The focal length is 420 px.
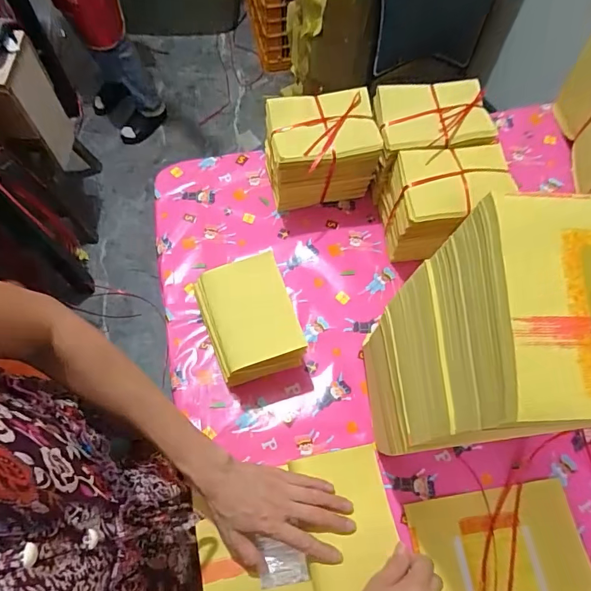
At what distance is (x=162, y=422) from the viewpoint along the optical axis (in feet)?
1.308

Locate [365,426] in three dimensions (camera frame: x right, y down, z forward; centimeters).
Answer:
(10.7, 20.4, 62.7)

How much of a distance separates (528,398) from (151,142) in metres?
1.871

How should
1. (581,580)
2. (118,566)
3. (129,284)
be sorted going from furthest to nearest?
(129,284) → (581,580) → (118,566)

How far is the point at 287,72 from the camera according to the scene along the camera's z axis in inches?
72.64

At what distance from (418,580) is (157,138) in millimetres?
1852

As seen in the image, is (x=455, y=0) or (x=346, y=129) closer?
(x=346, y=129)

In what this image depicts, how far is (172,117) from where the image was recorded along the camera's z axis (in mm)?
1816

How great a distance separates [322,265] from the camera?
738mm

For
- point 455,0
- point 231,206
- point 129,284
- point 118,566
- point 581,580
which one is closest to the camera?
point 118,566

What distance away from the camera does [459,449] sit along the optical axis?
0.606 meters

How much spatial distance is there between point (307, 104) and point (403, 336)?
1.363 feet

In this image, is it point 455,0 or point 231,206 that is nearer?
point 231,206

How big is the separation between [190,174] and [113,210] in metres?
1.081

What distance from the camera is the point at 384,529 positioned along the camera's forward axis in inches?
17.60

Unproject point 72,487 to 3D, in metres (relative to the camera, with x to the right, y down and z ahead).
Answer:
(-0.150, 0.129, 0.259)

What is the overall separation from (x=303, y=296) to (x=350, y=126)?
270mm

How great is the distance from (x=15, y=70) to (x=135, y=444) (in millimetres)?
1148

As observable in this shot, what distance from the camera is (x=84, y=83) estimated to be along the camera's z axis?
1818 mm

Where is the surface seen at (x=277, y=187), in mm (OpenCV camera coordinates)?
(-34, -177, 746)

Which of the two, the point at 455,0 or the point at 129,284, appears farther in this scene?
the point at 129,284

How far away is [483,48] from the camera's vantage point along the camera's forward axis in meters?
1.426

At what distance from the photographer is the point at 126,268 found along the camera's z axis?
1588 mm
